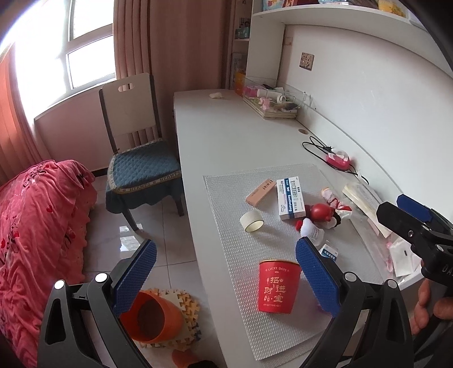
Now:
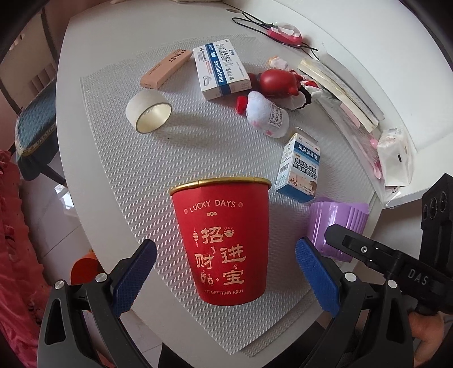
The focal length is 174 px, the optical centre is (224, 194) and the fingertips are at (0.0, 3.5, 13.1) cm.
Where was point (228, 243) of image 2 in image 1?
[280, 284]
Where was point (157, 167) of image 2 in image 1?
[250, 251]
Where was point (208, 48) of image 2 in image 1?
[285, 182]
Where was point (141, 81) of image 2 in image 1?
[247, 199]
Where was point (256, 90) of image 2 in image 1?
[307, 217]
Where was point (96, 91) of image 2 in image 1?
[217, 193]
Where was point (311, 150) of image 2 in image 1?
[332, 254]
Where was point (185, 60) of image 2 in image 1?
[271, 188]
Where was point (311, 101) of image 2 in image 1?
[340, 222]
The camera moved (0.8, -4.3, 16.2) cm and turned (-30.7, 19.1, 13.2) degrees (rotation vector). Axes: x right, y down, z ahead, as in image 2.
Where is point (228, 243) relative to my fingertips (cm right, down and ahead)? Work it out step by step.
Same point in image 1: (280, 284)
Lens distortion: too large to triangulate
Depth ≈ 9.5 cm
Right of the camera = (x − centre x) × depth ÷ focal length = (228 − 224) × 9.5 ÷ 174 = 0.2 cm
Down from the camera = (y − centre y) × depth ÷ focal length = (243 − 194) × 9.5 ÷ 174 = 2.7 cm
From the fingertips = (right, down, depth) − fingertips = (0.2, 2.7, 9.5) − (0.0, 3.5, 13.1) = (0.2, -0.8, -3.6) cm
Would the fingertips close on that exact spot? maybe
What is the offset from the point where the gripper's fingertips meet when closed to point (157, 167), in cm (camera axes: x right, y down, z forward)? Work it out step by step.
Same point in image 1: (250, 251)
Lens distortion: too large to triangulate
Depth ≈ 15.2 cm
Right of the camera ≈ -6.2 cm
Down from the camera ≈ -2.5 cm
From the fingertips = (right, down, depth) − fingertips = (-6.2, -2.5, 15.2) − (0.0, 3.5, 13.1) = (-6.2, -6.0, 2.1) cm
Would the fingertips close on that exact spot? no
